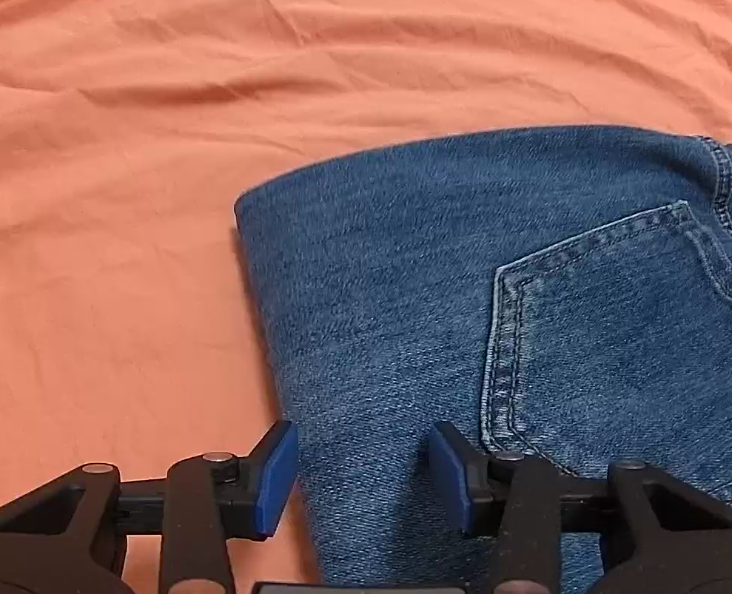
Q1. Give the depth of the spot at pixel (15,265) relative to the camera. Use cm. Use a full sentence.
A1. As far as I can tell, the spot at pixel (15,265) is 23.6 cm from the camera.

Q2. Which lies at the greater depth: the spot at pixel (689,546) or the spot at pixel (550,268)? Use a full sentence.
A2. Of the spot at pixel (689,546) and the spot at pixel (550,268), the camera is farther from the spot at pixel (550,268).

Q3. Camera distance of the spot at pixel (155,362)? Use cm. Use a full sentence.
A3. Seen from the camera, the spot at pixel (155,362) lies at a depth of 21.3 cm.

